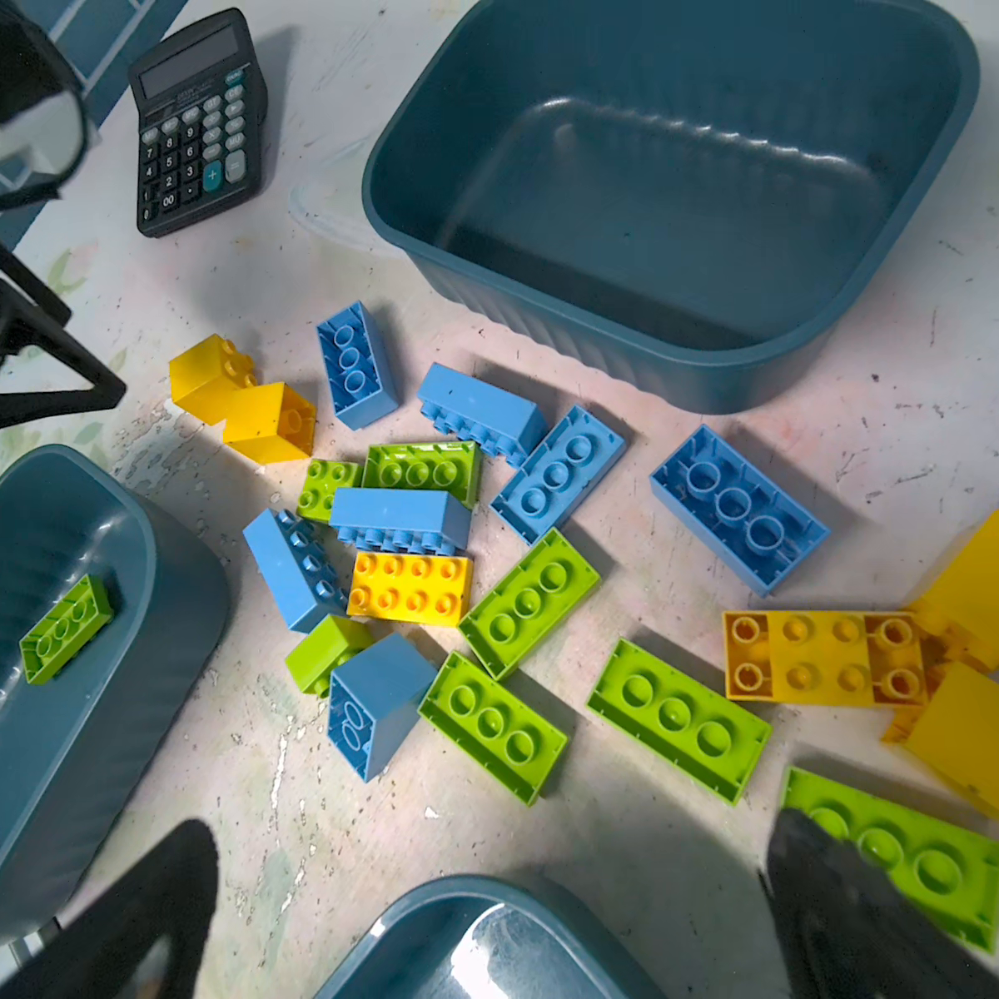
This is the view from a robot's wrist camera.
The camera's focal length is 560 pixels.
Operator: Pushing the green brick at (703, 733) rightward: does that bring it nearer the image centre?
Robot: No
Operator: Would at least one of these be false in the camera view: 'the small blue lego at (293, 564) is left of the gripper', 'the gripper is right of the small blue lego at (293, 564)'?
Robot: No
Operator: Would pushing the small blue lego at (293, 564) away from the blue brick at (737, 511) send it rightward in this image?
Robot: No
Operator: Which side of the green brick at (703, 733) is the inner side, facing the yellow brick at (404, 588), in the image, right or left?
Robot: Left
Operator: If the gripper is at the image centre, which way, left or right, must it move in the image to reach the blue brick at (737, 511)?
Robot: Right
